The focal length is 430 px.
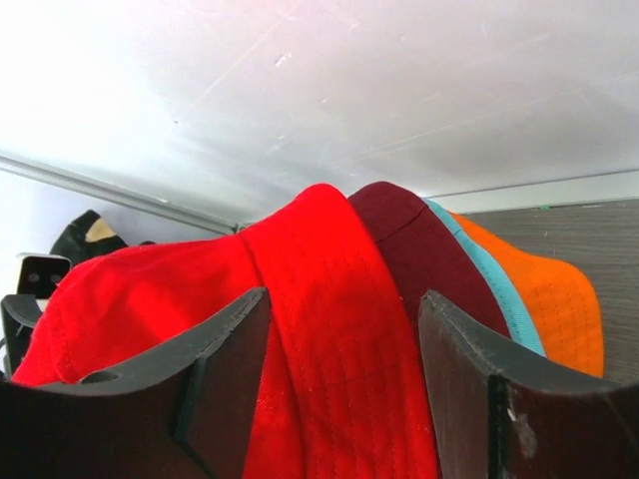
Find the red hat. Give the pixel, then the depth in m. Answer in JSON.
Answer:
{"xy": [331, 318], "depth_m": 0.166}

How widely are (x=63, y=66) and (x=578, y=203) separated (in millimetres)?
419

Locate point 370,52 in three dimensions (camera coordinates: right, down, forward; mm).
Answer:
(29, -105, 241)

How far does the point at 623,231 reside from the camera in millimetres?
270

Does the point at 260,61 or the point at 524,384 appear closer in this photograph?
the point at 524,384

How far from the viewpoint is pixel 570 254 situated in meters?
0.296

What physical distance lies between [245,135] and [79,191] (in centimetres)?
55.2

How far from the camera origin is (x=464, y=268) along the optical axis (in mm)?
190

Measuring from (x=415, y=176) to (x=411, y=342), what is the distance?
27.6 centimetres

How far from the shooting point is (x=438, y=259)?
19.7 cm

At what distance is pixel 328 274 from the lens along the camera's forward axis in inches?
6.90

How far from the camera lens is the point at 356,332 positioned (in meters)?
0.163

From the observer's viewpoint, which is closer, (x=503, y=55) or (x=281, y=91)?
(x=503, y=55)

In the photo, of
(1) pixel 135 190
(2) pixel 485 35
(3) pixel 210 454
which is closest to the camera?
(3) pixel 210 454

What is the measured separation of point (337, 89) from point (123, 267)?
179mm

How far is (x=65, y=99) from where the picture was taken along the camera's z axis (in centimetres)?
43.9

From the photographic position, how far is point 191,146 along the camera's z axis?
49.0cm

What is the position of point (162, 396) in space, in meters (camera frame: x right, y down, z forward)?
(-0.023, 0.024, 0.066)
